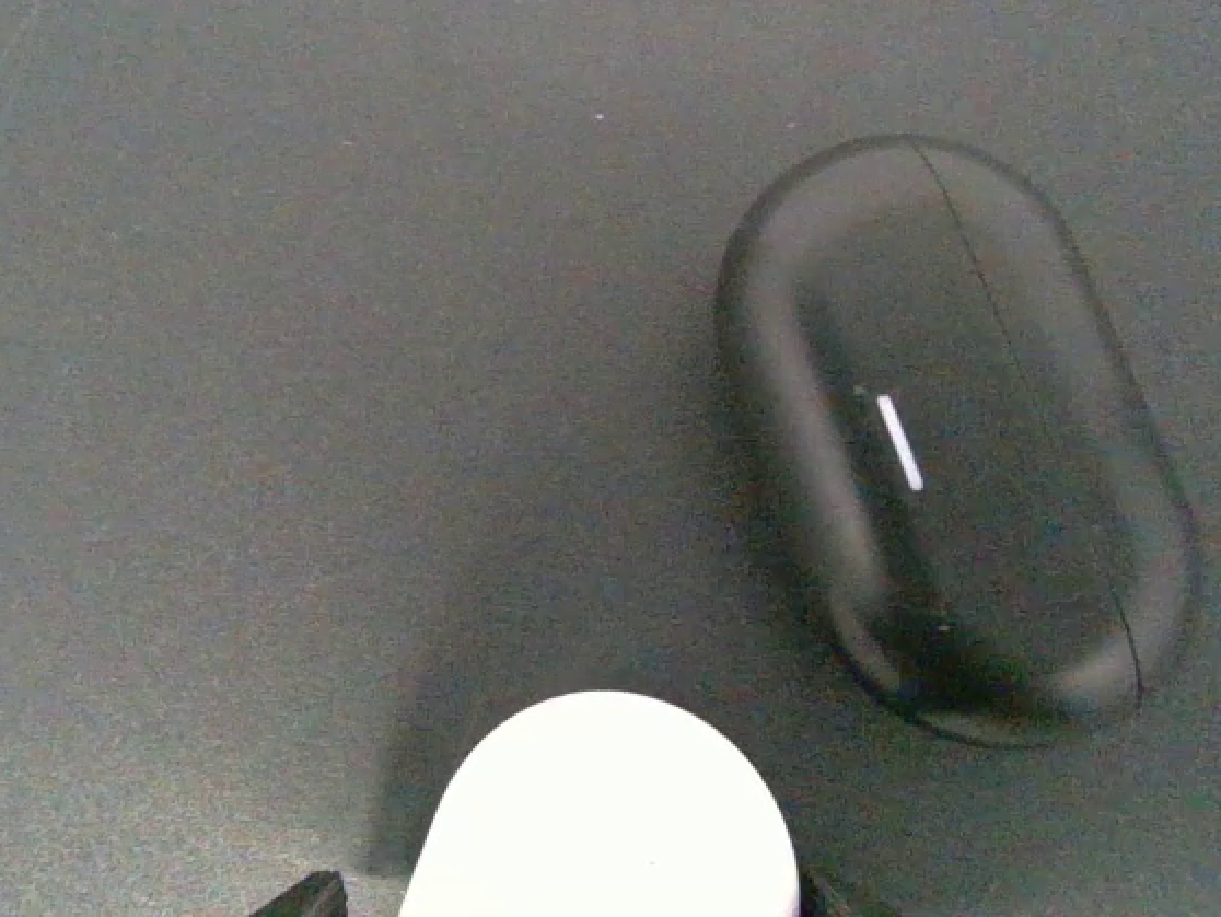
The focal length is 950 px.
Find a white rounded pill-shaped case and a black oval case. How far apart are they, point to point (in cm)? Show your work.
White rounded pill-shaped case: at (602, 808), depth ≈ 9.5 cm
Black oval case: at (952, 436), depth ≈ 9.1 cm
Gap across the image ≈ 5.0 cm
Depth gap = 9.5 − 9.1 = 0.4 cm
Total distance = √(gap across the image² + depth gap²) = √(5.0² + 0.4²) = 5.0 cm
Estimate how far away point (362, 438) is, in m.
0.125
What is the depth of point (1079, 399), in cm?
9.1
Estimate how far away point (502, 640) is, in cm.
11.9
